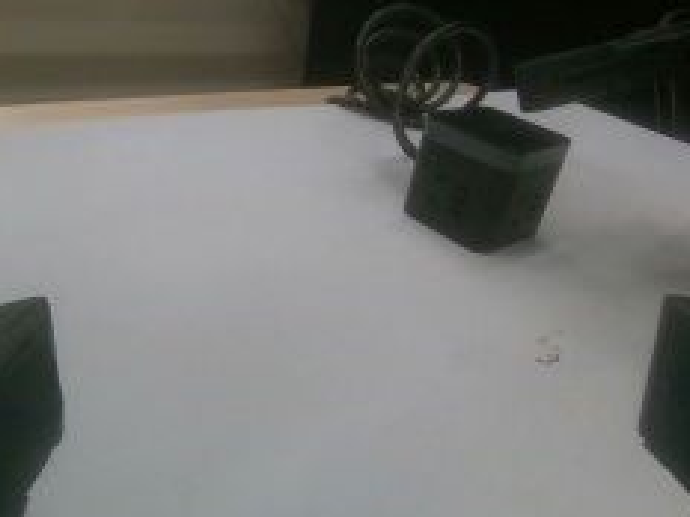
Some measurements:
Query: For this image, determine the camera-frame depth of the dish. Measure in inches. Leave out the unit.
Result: can't see any dish
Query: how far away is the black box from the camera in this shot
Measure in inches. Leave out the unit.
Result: 12.9
